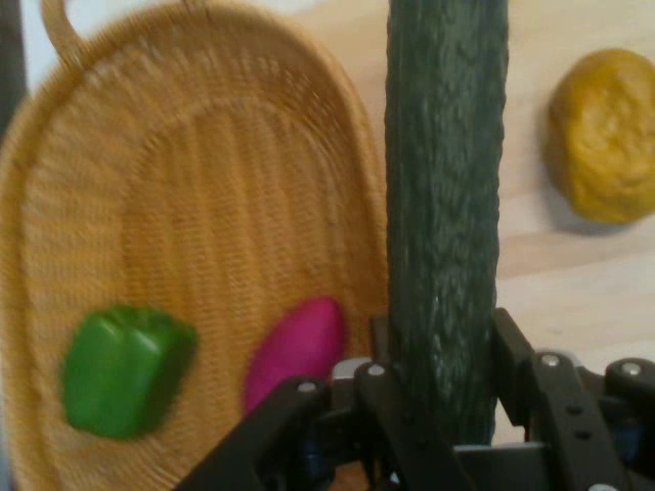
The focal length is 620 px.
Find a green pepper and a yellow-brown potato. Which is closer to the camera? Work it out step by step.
Green pepper: at (126, 369), depth ≈ 35.7 cm
Yellow-brown potato: at (605, 134), depth ≈ 31.3 cm
Comparison: 31.3 < 35.7
Closer to the camera: yellow-brown potato
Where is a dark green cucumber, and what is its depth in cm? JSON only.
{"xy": [447, 194], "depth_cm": 15.2}
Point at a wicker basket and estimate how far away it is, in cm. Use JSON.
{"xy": [205, 165], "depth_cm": 42.3}
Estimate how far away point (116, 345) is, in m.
0.358
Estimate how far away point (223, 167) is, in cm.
41.9
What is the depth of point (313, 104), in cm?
39.0
